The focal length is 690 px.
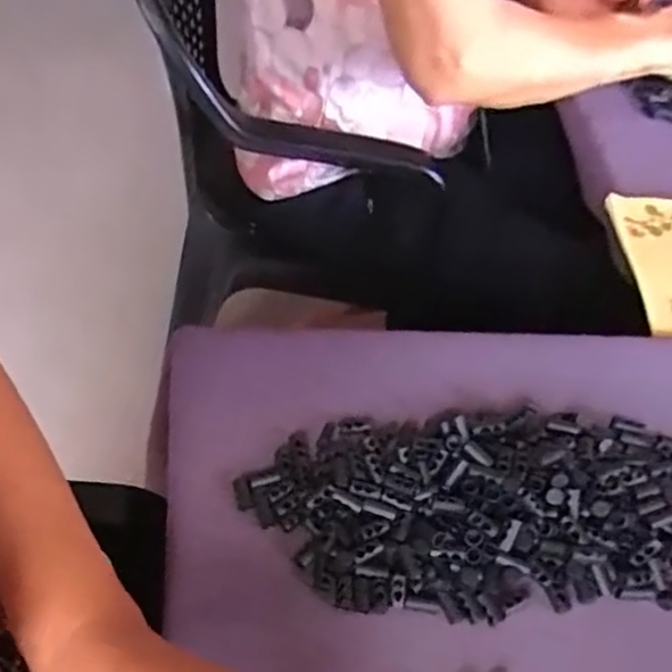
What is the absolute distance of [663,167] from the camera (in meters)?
0.715

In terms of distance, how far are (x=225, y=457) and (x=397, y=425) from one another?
0.110 meters

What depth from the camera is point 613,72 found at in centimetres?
69.7

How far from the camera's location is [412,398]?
1.507 feet

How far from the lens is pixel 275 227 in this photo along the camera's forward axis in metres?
0.879

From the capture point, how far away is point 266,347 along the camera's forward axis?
1.501ft

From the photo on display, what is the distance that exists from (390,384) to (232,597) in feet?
0.575

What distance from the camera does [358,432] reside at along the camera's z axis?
426mm

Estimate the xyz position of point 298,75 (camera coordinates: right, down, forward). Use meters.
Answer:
(-0.045, -0.232, 0.733)

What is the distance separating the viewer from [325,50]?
703mm

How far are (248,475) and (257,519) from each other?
0.094 feet

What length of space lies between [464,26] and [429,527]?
376 millimetres

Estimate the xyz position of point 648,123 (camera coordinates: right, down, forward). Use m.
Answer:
(0.273, -0.176, 0.746)

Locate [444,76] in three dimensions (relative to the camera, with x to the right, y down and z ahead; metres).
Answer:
(0.074, -0.186, 0.615)

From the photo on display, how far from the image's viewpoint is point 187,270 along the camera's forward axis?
2.985 feet

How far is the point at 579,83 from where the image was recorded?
67.1 cm
